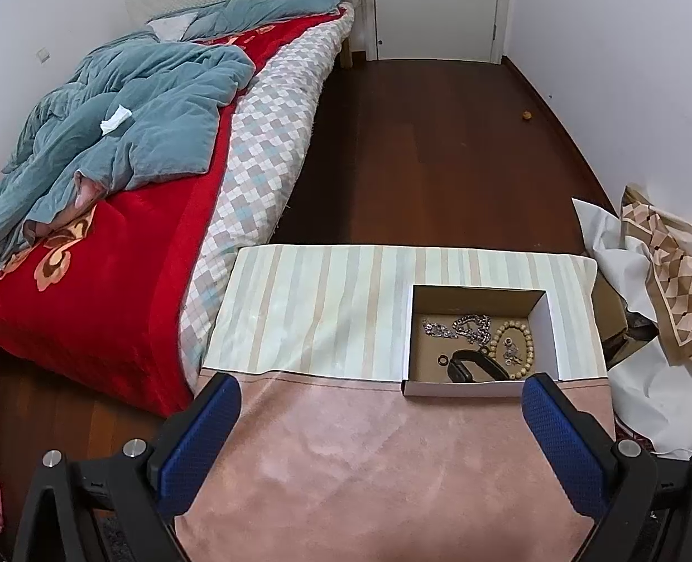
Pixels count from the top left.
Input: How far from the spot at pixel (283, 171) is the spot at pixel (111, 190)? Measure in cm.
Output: I'd say 41.6 cm.
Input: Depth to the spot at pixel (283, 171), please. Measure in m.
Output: The camera is 0.674 m from the spot at pixel (283, 171).
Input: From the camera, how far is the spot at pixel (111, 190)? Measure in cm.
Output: It's 63.1 cm away.
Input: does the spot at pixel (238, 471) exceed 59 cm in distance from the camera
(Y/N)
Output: N
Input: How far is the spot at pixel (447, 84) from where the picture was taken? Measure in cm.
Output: 169.9 cm.
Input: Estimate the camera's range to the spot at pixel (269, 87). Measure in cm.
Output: I'd say 82.7 cm.
